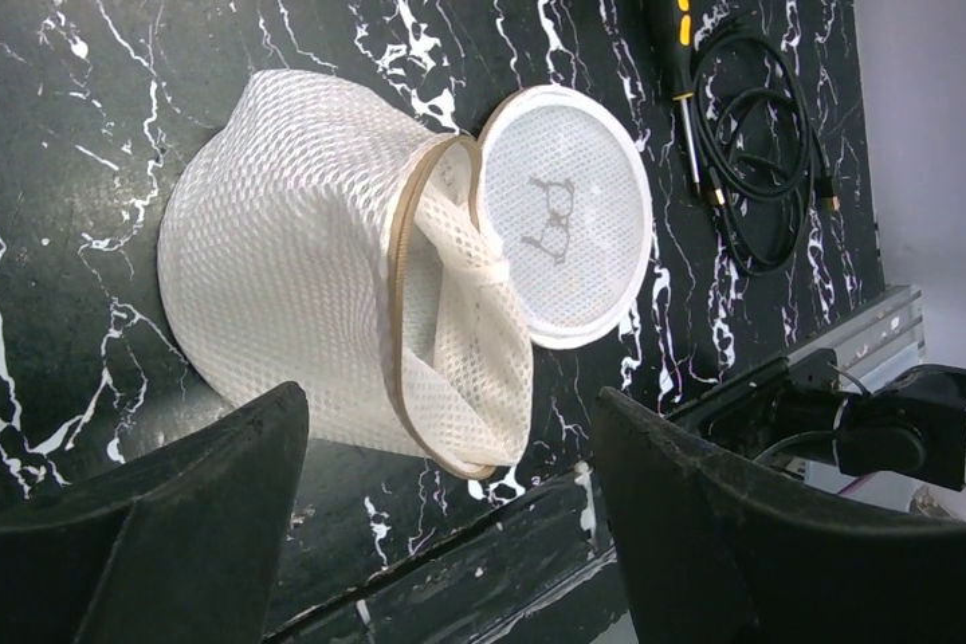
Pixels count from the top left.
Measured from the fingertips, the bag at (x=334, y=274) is 6.8 cm away.
